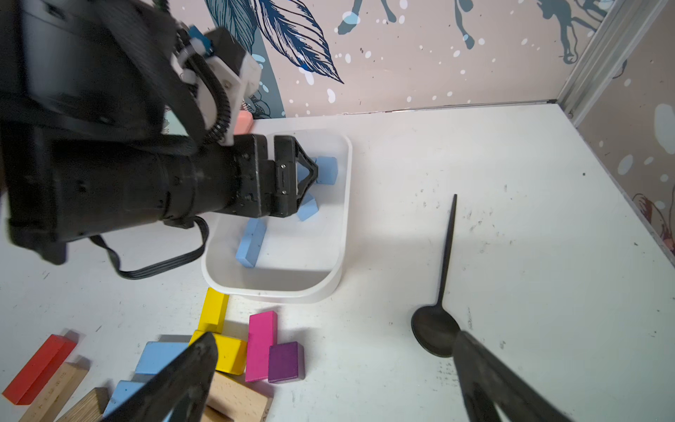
For the fingertips to be even with the black spoon at pixel column 434, row 332, the arm must advance 9.9 centimetres.
From the hand's current position, the black spoon at pixel column 434, row 332 is to the right.
